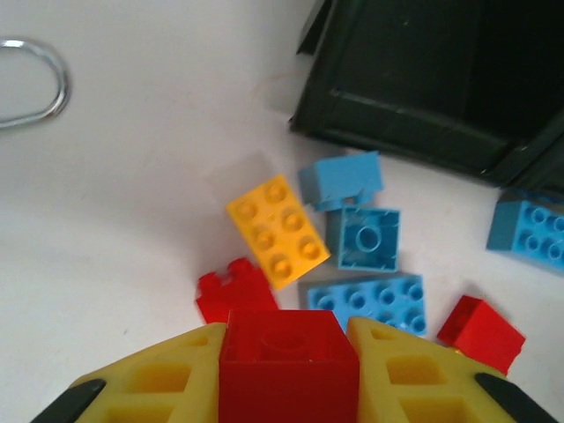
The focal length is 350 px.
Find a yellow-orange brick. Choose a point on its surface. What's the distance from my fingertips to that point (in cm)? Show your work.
Where the fingertips would meet: pixel (288, 340), depth ≈ 9.4 cm
Yellow-orange brick: pixel (277, 231), depth ≈ 16.5 cm
Ahead = object depth - fingertip depth = 16.5 - 9.4 = 7.1 cm
Right of the fingertips ≈ -0.4 cm
Down from the fingertips ≈ -2.5 cm
Total distance = √(ahead² + right² + down²) = √(7.1² + (-0.4)² + (-2.5)²) = 7.5 cm
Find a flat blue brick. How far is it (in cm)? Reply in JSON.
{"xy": [370, 300], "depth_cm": 17.4}
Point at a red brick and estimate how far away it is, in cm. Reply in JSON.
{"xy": [286, 369], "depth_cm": 6.6}
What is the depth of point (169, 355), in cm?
7.2
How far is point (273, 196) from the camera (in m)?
0.165
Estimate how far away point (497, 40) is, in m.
0.199
